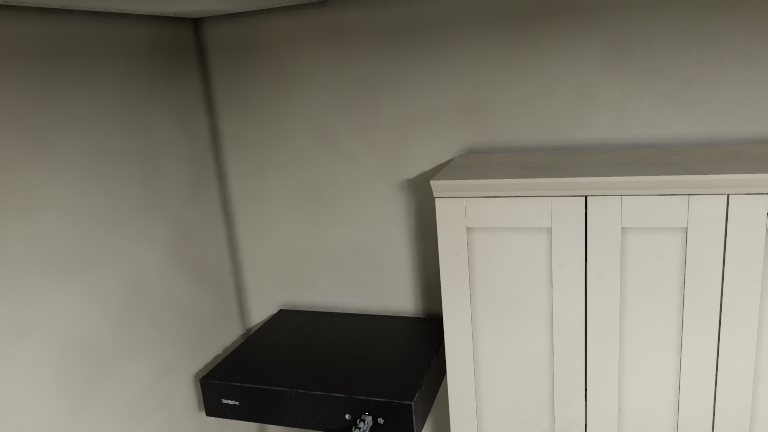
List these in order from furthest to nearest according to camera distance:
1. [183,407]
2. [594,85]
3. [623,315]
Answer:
[183,407], [594,85], [623,315]

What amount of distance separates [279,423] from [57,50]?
104.7 centimetres

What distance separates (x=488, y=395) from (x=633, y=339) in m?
0.376

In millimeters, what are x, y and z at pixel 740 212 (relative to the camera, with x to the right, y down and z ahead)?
(709, -7, 1151)

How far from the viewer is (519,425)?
4.737 feet

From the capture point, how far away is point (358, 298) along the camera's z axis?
186.8 centimetres

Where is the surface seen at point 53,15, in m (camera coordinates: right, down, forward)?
(-0.744, -0.451, 1.303)

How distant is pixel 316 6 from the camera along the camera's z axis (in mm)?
1651

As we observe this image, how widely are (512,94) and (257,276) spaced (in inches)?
40.52

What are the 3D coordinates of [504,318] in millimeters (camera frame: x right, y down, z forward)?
(287, 244, 1379)

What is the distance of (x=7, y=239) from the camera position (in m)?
1.199

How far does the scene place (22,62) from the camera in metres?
1.231

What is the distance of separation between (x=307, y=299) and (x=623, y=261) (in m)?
1.043

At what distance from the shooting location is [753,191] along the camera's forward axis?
1133mm

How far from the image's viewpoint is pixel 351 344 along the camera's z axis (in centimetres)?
167.3

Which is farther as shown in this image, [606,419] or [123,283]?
[123,283]

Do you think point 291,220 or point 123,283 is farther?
point 291,220

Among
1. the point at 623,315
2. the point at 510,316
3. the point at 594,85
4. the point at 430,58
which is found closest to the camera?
the point at 623,315

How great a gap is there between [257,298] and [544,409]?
1.030m

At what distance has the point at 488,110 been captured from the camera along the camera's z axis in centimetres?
157.9

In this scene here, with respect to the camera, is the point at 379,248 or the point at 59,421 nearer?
the point at 59,421

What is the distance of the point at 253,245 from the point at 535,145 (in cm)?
97.1

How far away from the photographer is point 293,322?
1.855m
